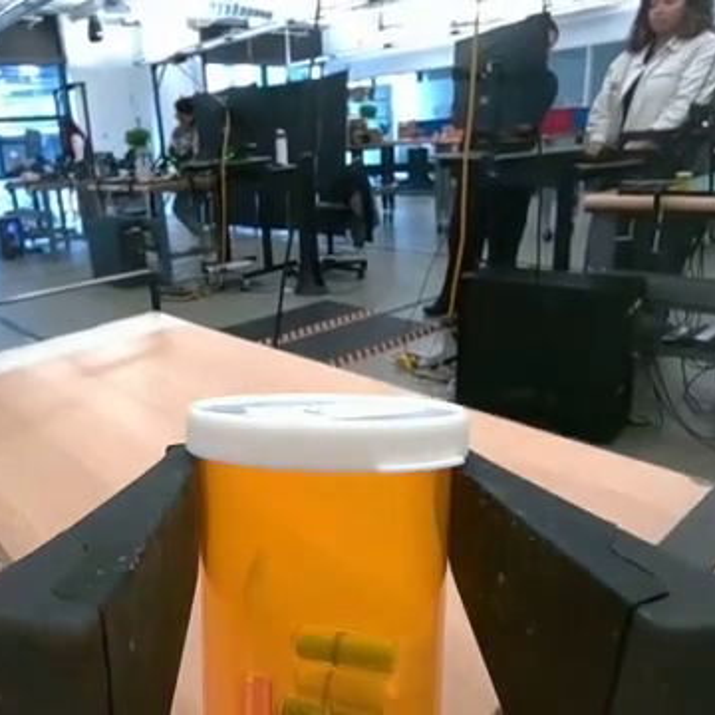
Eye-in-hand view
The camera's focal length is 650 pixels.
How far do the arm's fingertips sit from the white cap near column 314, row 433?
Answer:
Close to 2.5 cm.
